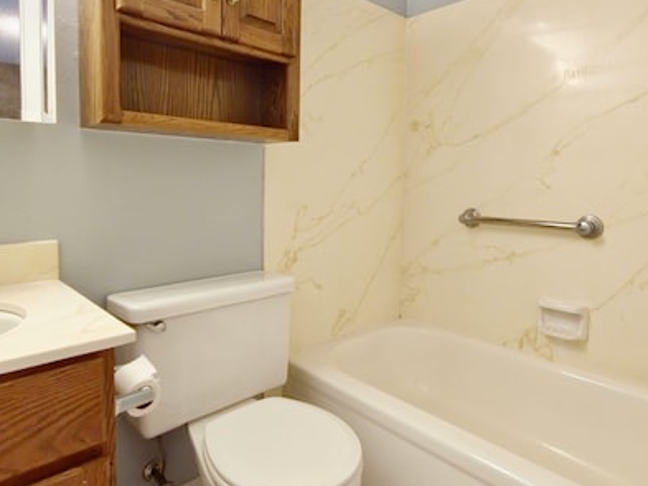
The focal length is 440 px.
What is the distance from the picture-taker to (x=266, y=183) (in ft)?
5.26

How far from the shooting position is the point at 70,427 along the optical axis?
76 centimetres

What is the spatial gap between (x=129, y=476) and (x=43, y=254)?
758mm

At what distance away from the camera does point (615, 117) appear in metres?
1.50

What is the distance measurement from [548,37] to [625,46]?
0.88 feet

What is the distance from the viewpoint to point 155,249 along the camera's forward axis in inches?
53.8

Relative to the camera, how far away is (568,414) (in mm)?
1642

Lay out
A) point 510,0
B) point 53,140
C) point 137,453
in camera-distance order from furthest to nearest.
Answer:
1. point 510,0
2. point 137,453
3. point 53,140

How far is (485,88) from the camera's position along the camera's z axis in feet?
5.94

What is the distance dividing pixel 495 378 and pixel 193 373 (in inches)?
47.5

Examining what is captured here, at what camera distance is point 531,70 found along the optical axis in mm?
1672

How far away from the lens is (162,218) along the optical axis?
53.8 inches

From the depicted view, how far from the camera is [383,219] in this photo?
208cm

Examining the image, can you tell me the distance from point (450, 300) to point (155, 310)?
1.33m

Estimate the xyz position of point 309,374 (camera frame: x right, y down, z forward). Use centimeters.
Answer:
(-5, 45, 160)

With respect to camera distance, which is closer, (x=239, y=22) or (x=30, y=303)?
(x=30, y=303)

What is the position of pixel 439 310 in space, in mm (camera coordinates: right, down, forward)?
(532, 300, 2082)

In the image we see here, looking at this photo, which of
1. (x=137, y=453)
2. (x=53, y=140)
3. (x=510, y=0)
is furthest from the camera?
(x=510, y=0)

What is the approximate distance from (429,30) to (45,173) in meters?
1.66

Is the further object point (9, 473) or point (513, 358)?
point (513, 358)

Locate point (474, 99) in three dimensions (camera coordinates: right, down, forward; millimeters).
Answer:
(645, -621, 1853)

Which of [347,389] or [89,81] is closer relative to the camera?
[89,81]

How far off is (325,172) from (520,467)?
1159mm
